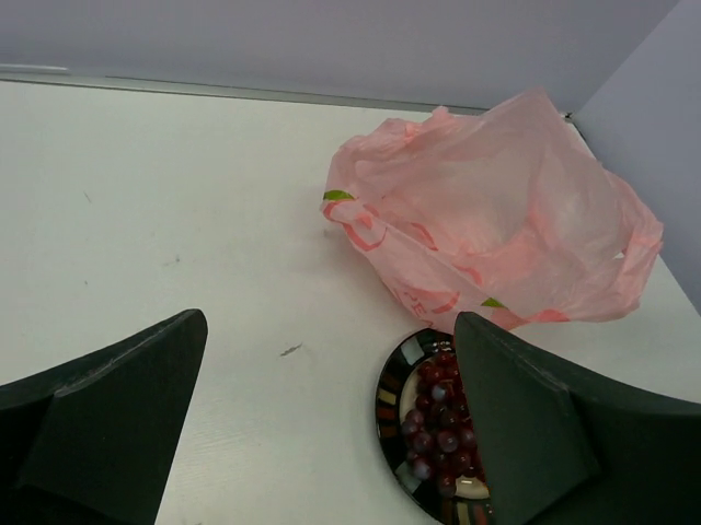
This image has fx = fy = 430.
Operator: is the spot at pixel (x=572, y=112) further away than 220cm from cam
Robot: no
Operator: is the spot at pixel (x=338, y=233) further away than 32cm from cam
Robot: yes
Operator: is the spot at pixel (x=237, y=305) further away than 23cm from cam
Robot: yes
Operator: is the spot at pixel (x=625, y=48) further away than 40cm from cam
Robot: yes
